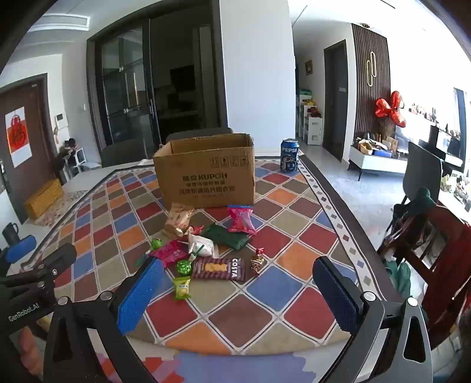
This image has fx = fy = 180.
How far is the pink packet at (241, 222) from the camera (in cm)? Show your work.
Physical span ≈ 5.9 cm
Edge pixels: (241, 205), (242, 232)
Span in the image = √((242 − 241)² + (232 − 205)²) = 27 px
Distance = focal length × physical span ÷ span in the image = 180 × 5.9 ÷ 27 = 39.3 cm
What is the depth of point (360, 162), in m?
1.958
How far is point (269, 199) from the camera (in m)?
0.469
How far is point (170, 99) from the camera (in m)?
2.780
